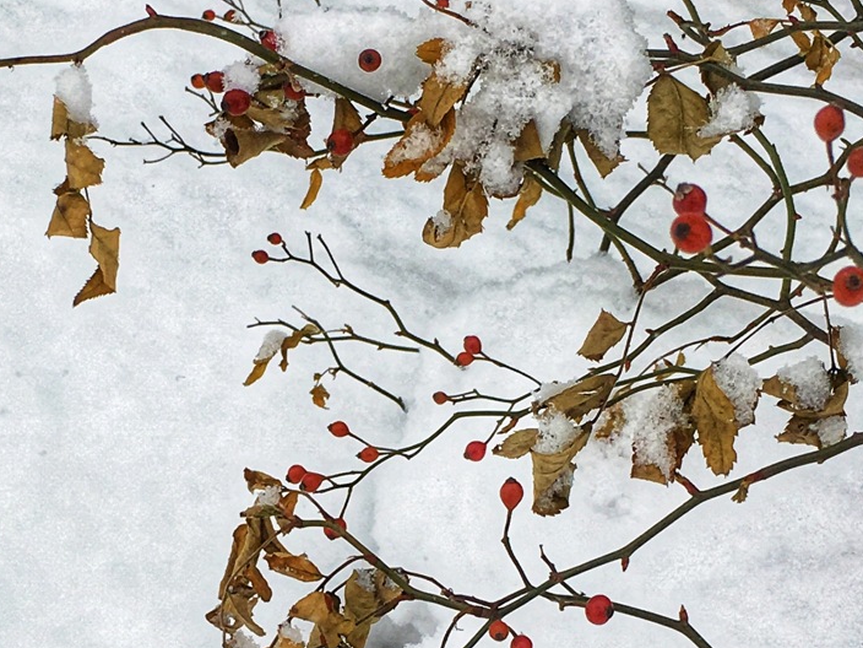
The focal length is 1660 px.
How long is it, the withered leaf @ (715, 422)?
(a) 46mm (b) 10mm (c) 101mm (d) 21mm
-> (a) 46mm
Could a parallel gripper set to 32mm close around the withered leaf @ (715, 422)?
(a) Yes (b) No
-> (a) Yes
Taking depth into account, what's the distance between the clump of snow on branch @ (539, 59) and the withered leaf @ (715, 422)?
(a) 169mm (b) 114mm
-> (a) 169mm
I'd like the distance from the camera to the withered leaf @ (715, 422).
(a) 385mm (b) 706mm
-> (b) 706mm
